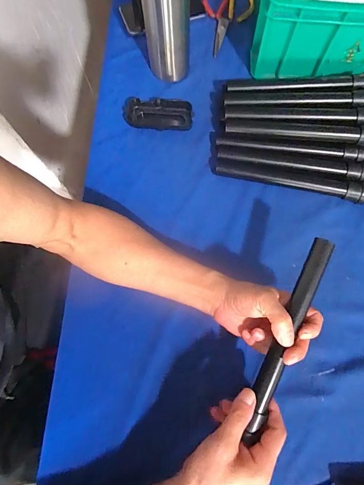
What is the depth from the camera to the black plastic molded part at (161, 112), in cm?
51.9
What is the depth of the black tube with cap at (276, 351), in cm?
34.7
